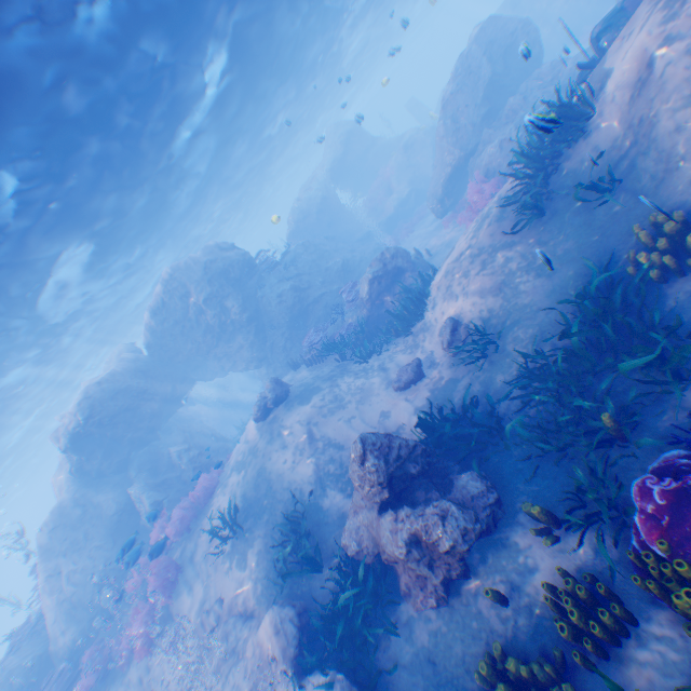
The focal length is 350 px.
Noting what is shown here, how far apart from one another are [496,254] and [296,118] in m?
28.3

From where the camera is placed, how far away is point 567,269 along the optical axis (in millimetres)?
7812

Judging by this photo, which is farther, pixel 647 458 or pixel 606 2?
pixel 606 2

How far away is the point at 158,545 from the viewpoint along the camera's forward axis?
1105 cm

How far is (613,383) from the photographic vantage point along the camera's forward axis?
609 centimetres

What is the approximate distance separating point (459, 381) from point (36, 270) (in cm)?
1667

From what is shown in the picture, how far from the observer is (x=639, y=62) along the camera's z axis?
6.68 m

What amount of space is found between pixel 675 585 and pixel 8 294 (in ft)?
65.1

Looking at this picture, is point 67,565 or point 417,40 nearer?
point 67,565

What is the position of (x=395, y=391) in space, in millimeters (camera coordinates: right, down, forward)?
(1634, 1493, 11242)

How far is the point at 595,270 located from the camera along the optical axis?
694 cm

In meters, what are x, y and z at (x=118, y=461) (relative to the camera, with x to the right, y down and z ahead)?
(-10.94, 5.58, 16.62)

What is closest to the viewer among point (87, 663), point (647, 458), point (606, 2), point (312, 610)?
point (647, 458)

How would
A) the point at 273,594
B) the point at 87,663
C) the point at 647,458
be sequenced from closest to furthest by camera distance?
the point at 647,458
the point at 273,594
the point at 87,663

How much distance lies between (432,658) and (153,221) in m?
23.0

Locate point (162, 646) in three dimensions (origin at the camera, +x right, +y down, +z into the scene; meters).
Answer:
(-5.67, 9.32, 10.70)

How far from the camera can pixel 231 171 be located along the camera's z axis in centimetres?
2572

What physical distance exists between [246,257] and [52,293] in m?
9.51

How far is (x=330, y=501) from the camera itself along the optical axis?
945 centimetres

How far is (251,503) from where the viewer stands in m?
11.1

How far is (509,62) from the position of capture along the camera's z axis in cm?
1838

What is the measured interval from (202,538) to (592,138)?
15.9m

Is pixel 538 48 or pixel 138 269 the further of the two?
pixel 138 269
